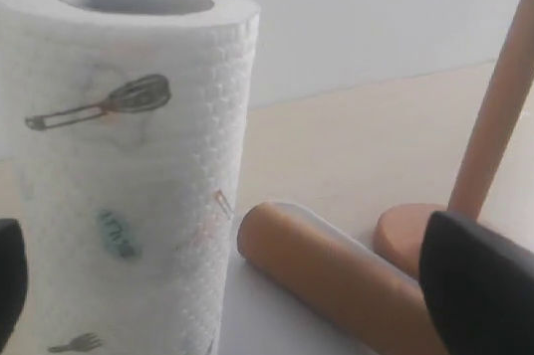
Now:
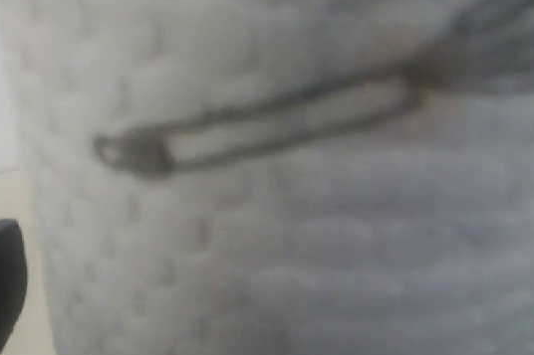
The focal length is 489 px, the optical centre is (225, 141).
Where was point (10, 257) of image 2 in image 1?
on the gripper
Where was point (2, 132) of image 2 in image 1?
[6, 130]
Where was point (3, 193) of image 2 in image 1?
[3, 178]
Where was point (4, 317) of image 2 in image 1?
on the gripper
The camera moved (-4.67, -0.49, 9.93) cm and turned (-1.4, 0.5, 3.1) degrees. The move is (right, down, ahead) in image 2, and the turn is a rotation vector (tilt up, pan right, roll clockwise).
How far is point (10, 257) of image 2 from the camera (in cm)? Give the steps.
Match in image 1: it moves with the camera, so can't triangulate
Depth by eye ≈ 10.8 cm
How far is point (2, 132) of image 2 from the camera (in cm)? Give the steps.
Match in image 1: (6, 130)
Lens distortion: small
With the camera's turn undone = (6, 130) rotated by (1.4, -0.5, -3.1) degrees = (0, 130)
Parallax in x = 0 - 2 = -2 px, too small to triangulate
Depth by eye ≈ 43.9 cm
